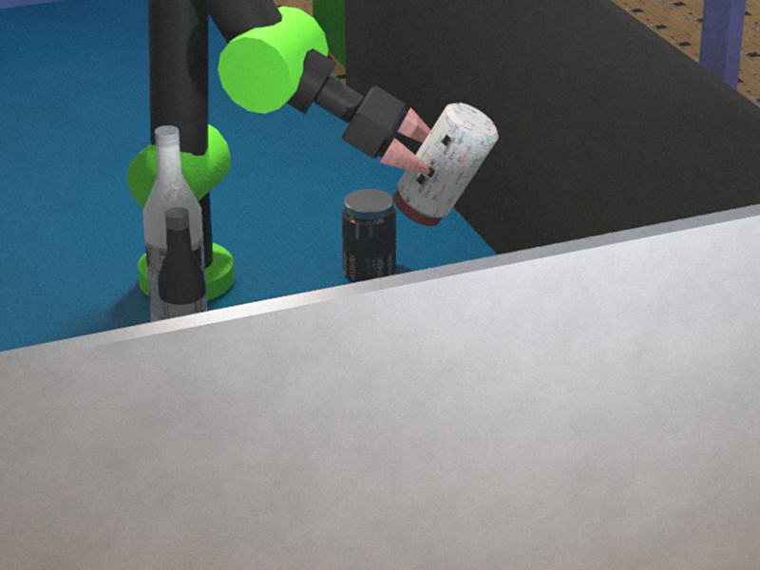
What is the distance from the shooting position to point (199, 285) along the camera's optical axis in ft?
7.60

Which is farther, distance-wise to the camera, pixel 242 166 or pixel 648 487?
pixel 242 166

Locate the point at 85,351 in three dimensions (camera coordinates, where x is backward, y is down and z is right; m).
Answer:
(-1.542, 0.056, -0.249)

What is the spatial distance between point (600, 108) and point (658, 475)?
3.389 ft

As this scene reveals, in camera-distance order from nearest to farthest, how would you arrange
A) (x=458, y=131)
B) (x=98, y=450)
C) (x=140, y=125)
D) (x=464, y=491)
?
(x=98, y=450), (x=464, y=491), (x=458, y=131), (x=140, y=125)

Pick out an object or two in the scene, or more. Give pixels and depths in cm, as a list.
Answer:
- jar (449, 163): 229.7 cm

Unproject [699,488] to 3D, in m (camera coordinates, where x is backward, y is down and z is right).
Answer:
(-1.891, 0.211, 0.331)

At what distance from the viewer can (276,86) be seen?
7.469ft

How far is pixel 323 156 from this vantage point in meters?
2.95

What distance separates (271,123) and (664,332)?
1409 mm

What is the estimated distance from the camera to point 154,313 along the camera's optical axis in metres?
2.44

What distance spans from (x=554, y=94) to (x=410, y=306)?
1.35 metres

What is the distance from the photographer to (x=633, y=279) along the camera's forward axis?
172.7 cm

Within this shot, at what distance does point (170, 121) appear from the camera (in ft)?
7.97

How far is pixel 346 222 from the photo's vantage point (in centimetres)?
255.5

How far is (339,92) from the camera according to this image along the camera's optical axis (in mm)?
2312

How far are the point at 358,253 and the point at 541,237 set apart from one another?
0.60 m

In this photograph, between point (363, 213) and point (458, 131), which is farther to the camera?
point (363, 213)
